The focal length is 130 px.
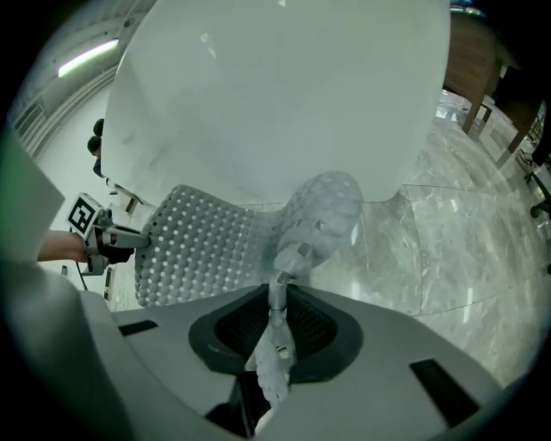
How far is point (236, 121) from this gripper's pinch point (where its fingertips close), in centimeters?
26.8

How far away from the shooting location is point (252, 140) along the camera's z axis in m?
0.243

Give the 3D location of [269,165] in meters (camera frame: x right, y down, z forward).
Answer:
(-0.022, -0.138, 0.307)

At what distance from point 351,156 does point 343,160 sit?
0.76 inches

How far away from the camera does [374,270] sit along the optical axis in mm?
289

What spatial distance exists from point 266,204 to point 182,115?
1.245ft

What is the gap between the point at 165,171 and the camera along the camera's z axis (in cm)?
37.5

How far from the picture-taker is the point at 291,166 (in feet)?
0.973

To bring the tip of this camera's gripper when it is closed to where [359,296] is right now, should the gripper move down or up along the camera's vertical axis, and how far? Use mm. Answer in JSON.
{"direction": "down", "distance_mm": 145}

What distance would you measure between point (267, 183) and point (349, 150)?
0.234 m

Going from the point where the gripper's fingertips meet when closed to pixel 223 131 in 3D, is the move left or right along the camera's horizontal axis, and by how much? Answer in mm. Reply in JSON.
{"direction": "left", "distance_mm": 105}

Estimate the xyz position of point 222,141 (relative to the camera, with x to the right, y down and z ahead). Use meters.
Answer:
(-0.124, -0.178, 0.250)

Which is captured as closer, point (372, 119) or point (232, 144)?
point (372, 119)

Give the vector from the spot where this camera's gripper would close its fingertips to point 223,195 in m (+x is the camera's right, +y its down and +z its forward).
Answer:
(-0.214, -0.156, 0.389)

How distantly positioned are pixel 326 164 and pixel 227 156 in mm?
239

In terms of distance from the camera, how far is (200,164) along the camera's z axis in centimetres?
33.1

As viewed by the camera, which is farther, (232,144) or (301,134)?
(232,144)

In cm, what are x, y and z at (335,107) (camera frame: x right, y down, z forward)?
(8.8, -17.7, 15.2)

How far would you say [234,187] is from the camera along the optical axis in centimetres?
42.4

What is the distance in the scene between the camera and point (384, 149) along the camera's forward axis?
7.57 inches

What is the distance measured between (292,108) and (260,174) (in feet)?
0.641

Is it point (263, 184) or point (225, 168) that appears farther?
point (263, 184)

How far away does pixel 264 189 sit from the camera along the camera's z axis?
1.334 ft

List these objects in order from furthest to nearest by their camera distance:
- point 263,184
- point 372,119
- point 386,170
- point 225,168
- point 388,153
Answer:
point 263,184 > point 225,168 > point 386,170 > point 388,153 > point 372,119

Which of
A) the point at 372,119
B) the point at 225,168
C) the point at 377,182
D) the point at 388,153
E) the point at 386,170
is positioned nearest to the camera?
the point at 372,119

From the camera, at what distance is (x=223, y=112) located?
7.25 inches

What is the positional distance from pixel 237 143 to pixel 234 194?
0.238 metres
